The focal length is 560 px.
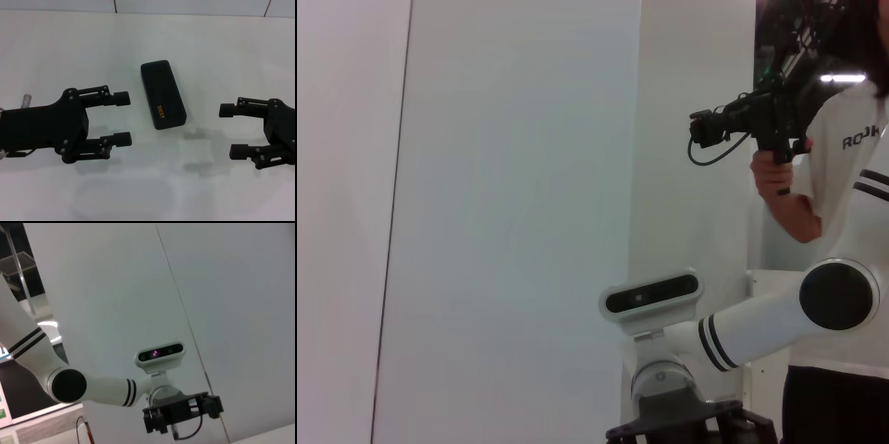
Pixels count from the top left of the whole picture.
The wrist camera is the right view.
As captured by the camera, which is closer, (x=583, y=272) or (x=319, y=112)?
(x=319, y=112)

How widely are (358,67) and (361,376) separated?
17.15 inches

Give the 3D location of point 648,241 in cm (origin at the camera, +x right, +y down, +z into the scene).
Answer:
(19.1, 5.1, 172.9)

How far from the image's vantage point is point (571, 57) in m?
0.959

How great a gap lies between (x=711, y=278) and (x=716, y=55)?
0.725m

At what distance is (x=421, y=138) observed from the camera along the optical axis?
910 mm

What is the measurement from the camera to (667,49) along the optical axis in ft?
6.014

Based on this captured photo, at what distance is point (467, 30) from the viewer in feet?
3.079

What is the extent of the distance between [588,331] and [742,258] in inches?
38.33

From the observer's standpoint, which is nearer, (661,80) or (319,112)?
(319,112)

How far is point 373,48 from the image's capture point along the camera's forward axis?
0.815 metres

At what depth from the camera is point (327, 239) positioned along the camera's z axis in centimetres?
72.2

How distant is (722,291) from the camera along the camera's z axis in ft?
5.702

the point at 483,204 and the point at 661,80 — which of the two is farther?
the point at 661,80

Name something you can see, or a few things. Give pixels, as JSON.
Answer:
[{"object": "person", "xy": [843, 166]}]

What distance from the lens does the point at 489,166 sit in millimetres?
922

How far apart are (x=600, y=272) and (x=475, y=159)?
27.5 centimetres

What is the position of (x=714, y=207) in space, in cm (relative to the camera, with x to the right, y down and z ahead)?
(40.0, -5.2, 176.6)
